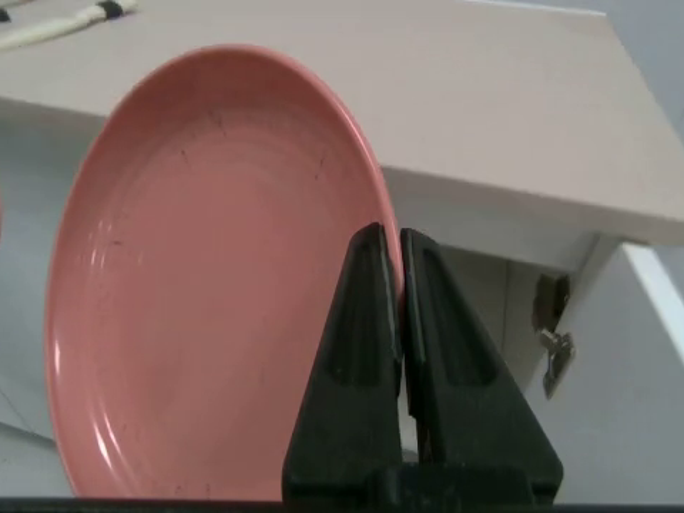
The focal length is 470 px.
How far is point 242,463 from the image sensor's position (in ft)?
0.495

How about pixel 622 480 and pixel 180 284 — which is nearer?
pixel 180 284

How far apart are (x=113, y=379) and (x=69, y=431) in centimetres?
2.3

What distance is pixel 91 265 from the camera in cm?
19.5

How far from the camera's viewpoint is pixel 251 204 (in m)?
0.163

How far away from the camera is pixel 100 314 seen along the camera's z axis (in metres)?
0.194

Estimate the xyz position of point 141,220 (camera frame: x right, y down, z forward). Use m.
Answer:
(-0.080, -0.014, 0.188)

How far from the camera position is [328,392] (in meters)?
0.078

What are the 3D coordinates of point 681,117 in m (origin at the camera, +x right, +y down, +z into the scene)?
(0.545, -0.223, 0.723)

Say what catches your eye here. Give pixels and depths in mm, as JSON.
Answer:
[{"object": "pink plate", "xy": [213, 271], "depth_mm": 171}]

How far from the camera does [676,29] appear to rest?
0.663 meters

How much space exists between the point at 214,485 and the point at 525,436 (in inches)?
4.78

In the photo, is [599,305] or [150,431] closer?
[150,431]

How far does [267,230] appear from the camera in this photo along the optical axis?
0.159m

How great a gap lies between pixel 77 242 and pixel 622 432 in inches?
11.07

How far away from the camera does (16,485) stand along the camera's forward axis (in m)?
0.910

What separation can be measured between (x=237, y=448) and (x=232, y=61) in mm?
125

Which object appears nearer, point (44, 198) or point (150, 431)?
point (150, 431)
